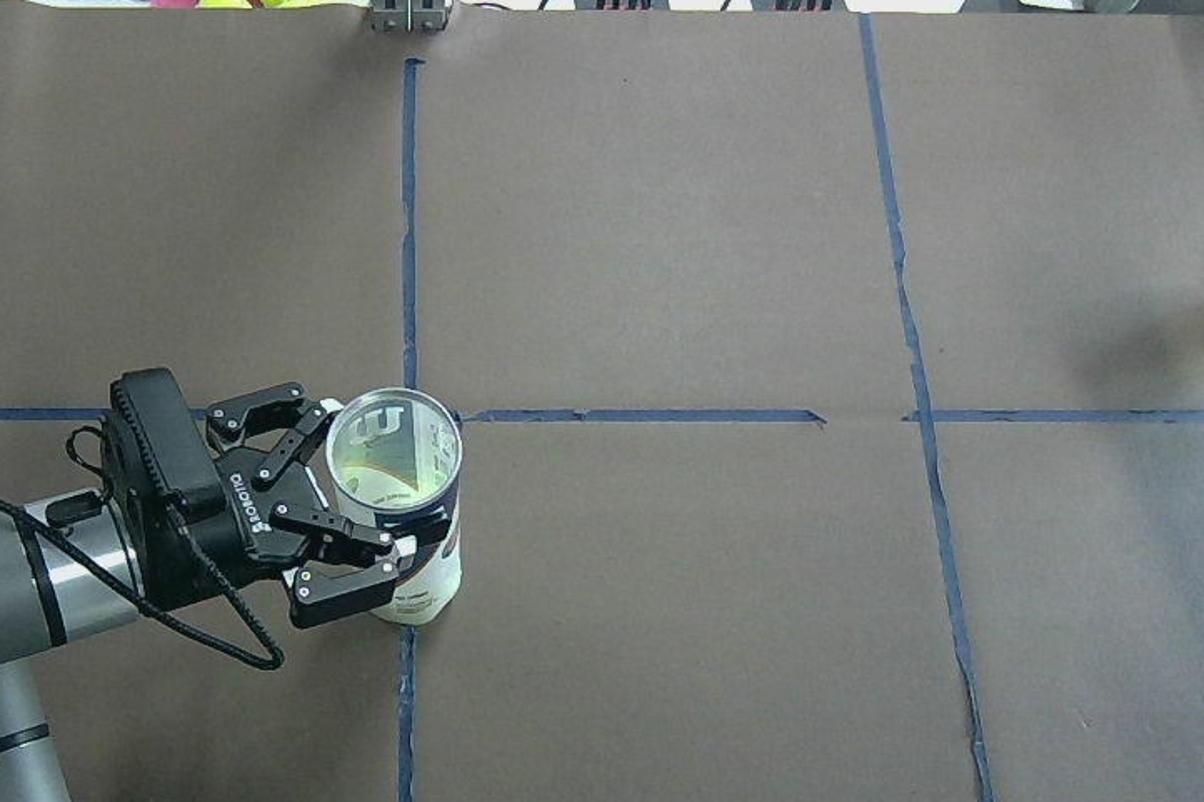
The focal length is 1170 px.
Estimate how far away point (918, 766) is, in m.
0.801
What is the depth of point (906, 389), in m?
0.907
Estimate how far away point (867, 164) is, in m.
0.983
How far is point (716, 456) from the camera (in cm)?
89.0
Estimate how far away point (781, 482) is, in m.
0.884
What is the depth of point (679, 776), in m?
0.799
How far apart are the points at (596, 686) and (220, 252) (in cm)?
46.0
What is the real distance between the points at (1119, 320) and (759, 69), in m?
0.367
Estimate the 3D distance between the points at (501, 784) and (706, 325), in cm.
40.2
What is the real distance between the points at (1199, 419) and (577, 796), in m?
0.571
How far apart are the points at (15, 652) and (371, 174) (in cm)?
56.0
